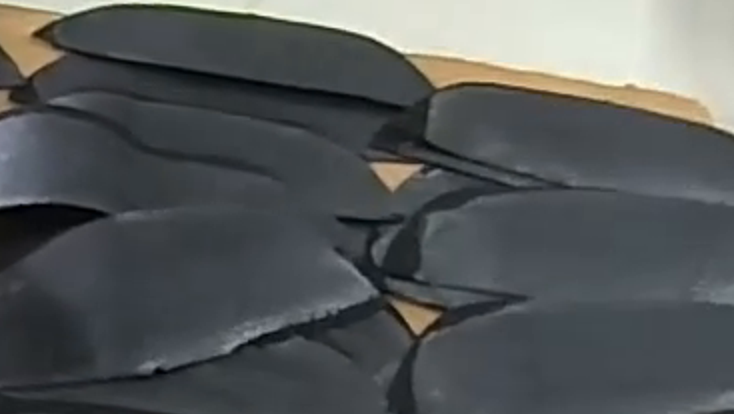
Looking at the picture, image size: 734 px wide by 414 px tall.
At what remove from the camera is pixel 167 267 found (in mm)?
342

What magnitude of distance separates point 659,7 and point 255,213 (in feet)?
0.77

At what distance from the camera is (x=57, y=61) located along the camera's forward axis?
0.40 m

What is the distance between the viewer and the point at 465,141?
1.369ft

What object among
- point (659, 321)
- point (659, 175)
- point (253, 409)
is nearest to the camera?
point (253, 409)

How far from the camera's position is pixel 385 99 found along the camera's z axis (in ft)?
1.38

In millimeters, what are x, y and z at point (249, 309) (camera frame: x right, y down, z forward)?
(-36, 31, 347)

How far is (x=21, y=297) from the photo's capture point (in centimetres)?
32.4

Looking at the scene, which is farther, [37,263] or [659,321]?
[659,321]

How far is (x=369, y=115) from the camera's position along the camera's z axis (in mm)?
414

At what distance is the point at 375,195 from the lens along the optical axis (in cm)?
39.4

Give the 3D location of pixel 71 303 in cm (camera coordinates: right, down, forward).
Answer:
(-8.6, 2.8, 32.6)

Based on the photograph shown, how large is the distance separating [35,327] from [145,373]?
35 millimetres

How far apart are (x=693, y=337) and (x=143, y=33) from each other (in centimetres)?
21.8

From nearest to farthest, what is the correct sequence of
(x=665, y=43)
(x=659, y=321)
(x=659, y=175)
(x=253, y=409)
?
(x=253, y=409) → (x=659, y=321) → (x=659, y=175) → (x=665, y=43)

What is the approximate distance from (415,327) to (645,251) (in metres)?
0.09

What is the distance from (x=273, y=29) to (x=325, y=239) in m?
0.11

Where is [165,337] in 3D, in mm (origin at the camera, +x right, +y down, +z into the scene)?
(-59, 38, 333)

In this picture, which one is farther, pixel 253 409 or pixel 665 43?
pixel 665 43

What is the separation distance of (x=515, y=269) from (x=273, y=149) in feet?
0.29

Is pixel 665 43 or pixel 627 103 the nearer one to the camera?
pixel 627 103

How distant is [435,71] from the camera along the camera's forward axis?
0.44 m

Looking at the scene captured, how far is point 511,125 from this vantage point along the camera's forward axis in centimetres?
42.7
